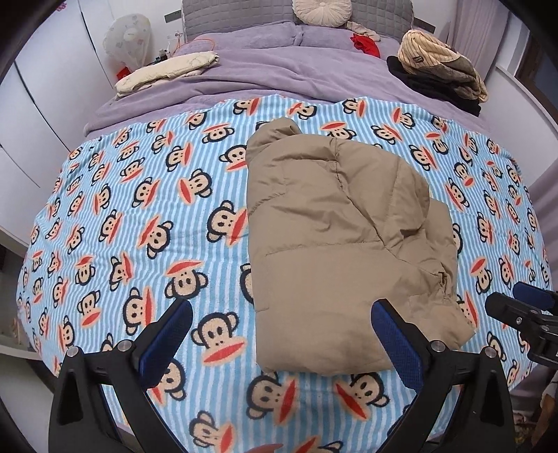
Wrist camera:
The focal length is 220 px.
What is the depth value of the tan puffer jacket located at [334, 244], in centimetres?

21.5 centimetres.

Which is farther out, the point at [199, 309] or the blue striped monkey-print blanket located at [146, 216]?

The blue striped monkey-print blanket located at [146, 216].

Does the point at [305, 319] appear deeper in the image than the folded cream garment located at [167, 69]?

Nope.

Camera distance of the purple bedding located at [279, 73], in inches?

21.9 inches.

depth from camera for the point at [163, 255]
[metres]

0.336 metres.

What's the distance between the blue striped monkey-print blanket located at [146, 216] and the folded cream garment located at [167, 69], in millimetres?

658 millimetres.

